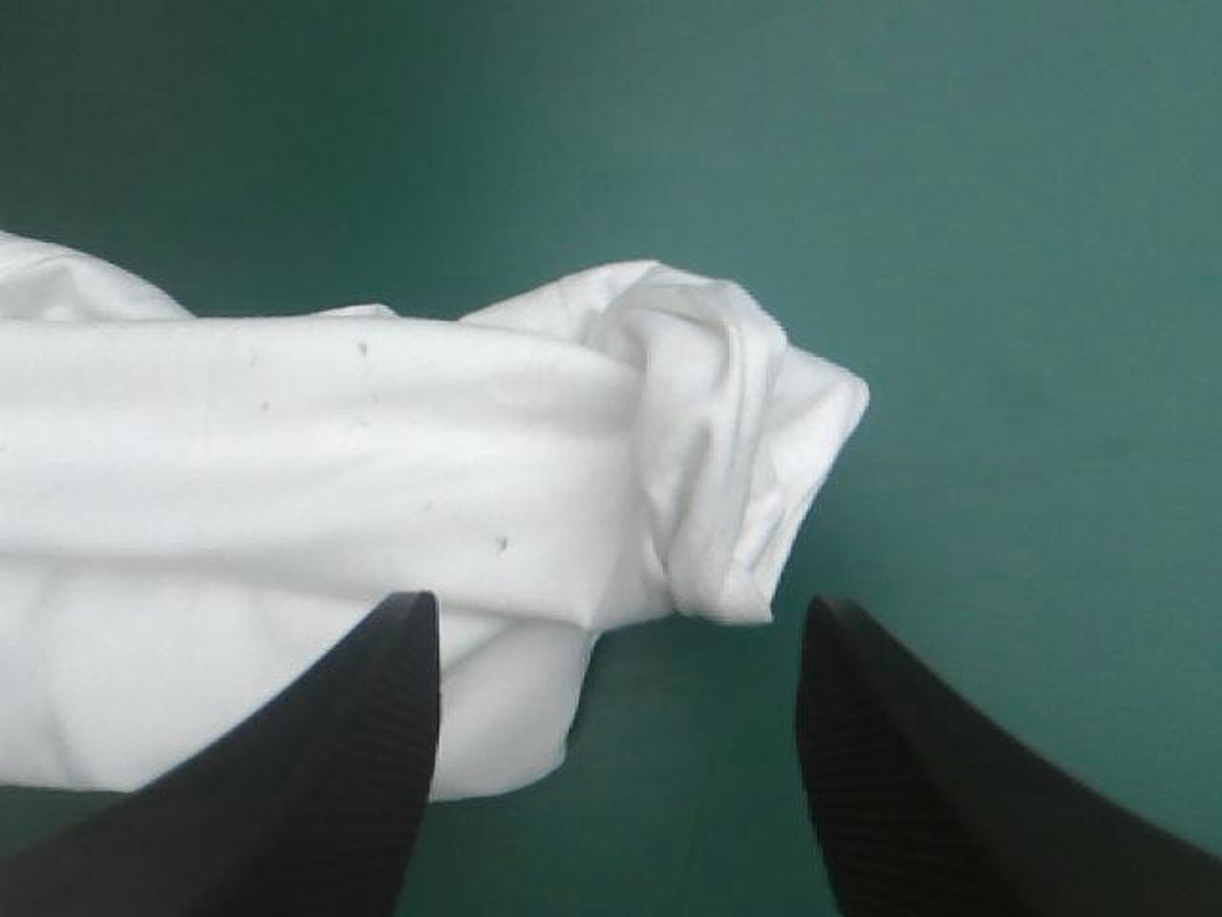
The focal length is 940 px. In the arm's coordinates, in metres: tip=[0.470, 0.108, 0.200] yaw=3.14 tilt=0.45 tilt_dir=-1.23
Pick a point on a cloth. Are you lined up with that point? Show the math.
Cloth: pixel (592, 457)
Going straight down, the gripper lands at: (656, 610)
Gap right in the image ≈ -0.016 m
Gap up in the image ≈ 0.028 m
Image right, in the arm's axes = (cos(yaw), sin(yaw)) = (cos(3.14), sin(3.14)) = (-1.000, 0.002)
Image up, in the arm's axes = (-sin(yaw), cos(yaw)) = (-0.002, -1.000)
Move = gap right × image right + gap up × image up = -0.016 × (-1.000, 0.002) + 0.028 × (-0.002, -1.000) = (0.016, -0.028) m
Goal = tip + move = (0.470, 0.108) + (0.016, -0.028) = (0.486, 0.080) m
Distance to move = √(0.016² + (-0.028)²) = 0.032 m
Lined up (within 0.02 m)? 0.032 ≥ 0.02, so no
